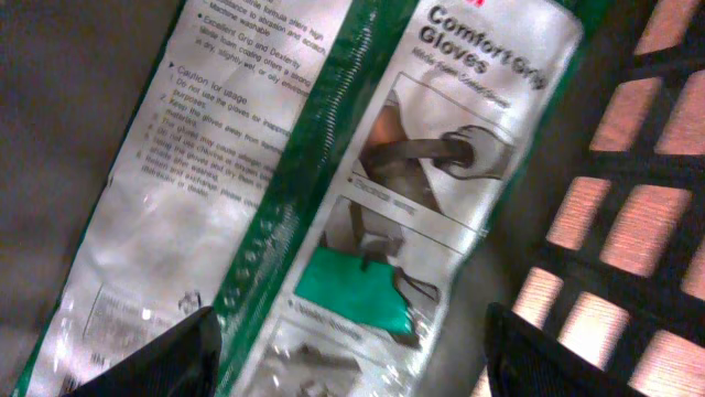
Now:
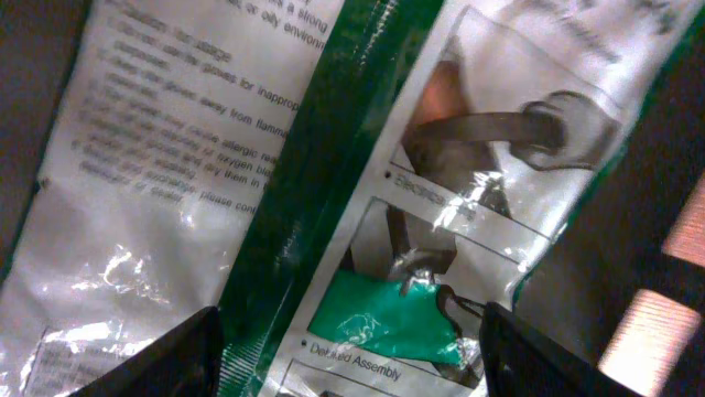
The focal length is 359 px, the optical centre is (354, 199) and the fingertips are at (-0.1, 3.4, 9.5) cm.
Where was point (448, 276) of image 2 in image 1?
[399, 258]
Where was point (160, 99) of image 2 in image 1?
[198, 126]
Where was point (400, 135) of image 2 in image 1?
[358, 153]
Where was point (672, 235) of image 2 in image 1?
[553, 228]
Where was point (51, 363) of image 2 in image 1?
[101, 313]
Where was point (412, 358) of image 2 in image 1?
[372, 325]
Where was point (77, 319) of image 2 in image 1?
[125, 280]
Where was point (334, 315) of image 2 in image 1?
[314, 282]
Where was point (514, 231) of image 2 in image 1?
[447, 224]
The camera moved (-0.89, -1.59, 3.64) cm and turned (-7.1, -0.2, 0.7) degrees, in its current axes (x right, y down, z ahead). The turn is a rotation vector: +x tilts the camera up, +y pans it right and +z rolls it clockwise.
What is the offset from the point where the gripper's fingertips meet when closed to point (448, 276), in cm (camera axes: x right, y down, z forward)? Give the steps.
Match in image 1: (399, 258)
Lens distortion: small
Corrected for the turn = (399, 258) rotated by (7.1, 0.2, -0.7) degrees = (400, 212)
Disparity in y = 212 - 276 = -64 px
Pixels from centre = 212 - 199 = 13 px
Depth = (focal length × move down - pixels from centre × move ahead) / disparity = (359 × (-1.59) - 13 × 3.64) / (-64) = (-570.81 - 47.32) / (-64) = -618.13 / (-64) = 9.7 cm
Right of the camera = (x - centre x) × depth / focal length = (448 - 354) × 9.7 / 359 = 2.5 cm
Down from the camera = (y - centre y) × depth / focal length = (276 - 199) × 9.7 / 359 = 2.1 cm
From the fingertips = (right, down, depth) - fingertips = (2.5, 2.1, 9.7) - (-0.1, 3.4, 9.5) = (2.6, -1.3, 0.2) cm
Between the fingers? maybe
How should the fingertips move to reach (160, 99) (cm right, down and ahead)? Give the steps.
Match in image 1: (198, 126)
Lens distortion: small
Corrected for the turn = (198, 126) rotated by (7.1, 0.2, -0.7) degrees = (193, 80)
Disparity in x = 193 - 160 = 33 px
Pixels from centre = 193 - 354 = -161 px
Depth = (focal length × move right - pixels from centre × move ahead) / disparity = (359 × (-0.89) - (-161) × 3.64) / 33 = (-319.51 - (-586.04)) / 33 = 266.53 / 33 = 8.1 cm
Right of the camera = (x - centre x) × depth / focal length = (160 - 354) × 8.1 / 359 = -4.4 cm
Down from the camera = (y - centre y) × depth / focal length = (99 - 199) × 8.1 / 359 = -2.3 cm
From the fingertips = (right, down, depth) - fingertips = (-4.4, -2.3, 8.1) - (-0.1, 3.4, 9.5) = (-4.3, -5.7, -1.4) cm
Between the fingers? no
